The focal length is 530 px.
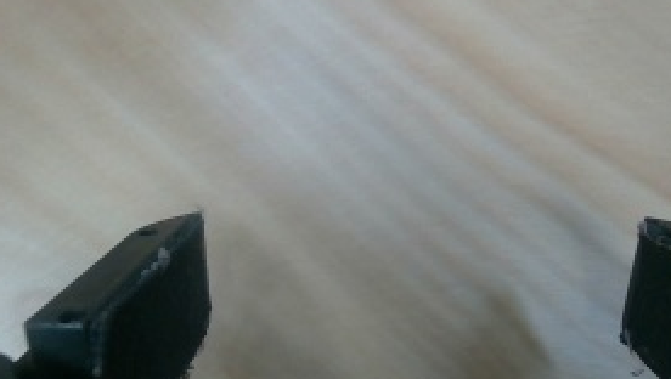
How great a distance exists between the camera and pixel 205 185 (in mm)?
122

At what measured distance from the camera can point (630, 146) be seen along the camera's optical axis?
0.133 metres

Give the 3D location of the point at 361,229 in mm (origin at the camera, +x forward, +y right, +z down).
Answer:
(120, 6, 9)

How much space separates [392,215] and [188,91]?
0.058 meters

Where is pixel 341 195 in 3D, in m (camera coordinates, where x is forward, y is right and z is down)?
(0.123, 0.002, 0.002)

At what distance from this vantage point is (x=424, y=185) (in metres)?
0.125

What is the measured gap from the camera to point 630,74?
0.141 metres

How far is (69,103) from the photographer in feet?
0.421

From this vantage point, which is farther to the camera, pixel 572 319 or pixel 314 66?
pixel 314 66

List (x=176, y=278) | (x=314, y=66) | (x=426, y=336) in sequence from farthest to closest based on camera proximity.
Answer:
(x=314, y=66) > (x=426, y=336) > (x=176, y=278)

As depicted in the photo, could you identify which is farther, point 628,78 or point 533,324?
point 628,78

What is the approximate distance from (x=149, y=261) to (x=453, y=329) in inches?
2.65

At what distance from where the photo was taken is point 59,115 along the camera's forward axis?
0.127 meters

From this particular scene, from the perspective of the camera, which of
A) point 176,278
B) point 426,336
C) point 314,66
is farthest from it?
point 314,66

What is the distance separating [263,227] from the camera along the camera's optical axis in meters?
0.120

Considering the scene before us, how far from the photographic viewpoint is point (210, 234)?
4.66 inches

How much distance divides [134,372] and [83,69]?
8.9 centimetres

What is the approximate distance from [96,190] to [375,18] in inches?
3.21

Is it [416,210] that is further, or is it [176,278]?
[416,210]

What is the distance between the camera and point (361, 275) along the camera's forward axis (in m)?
0.116

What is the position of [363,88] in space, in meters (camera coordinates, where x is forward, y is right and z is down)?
(0.134, 0.007, -0.025)

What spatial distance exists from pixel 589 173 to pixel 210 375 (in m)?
0.101
